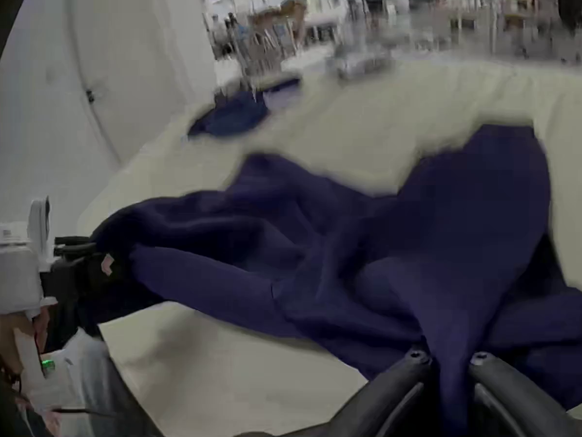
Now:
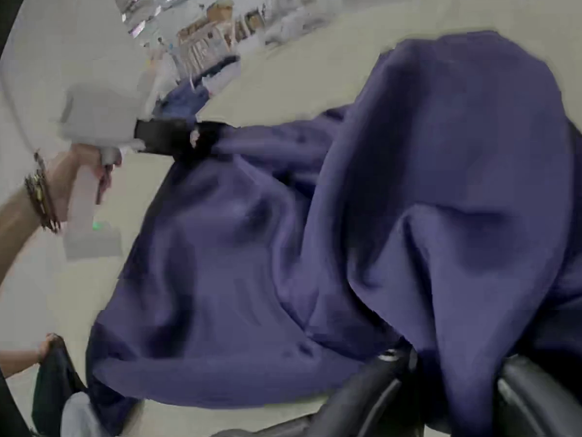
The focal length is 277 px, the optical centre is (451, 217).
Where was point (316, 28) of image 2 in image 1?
[376, 75]
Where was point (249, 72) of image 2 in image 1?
[308, 101]
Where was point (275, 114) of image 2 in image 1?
[322, 169]
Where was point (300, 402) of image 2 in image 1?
[300, 411]
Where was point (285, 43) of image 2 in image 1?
[346, 81]
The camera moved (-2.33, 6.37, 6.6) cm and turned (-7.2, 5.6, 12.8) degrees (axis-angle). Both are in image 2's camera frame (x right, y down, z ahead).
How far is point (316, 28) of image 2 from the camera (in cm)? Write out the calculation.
Match in image 1: (376, 75)
Lens distortion: too large to triangulate
Depth: about 60.7 cm
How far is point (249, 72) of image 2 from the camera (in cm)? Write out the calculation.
Match in image 1: (308, 101)
Lens distortion: too large to triangulate
Depth: about 48.5 cm
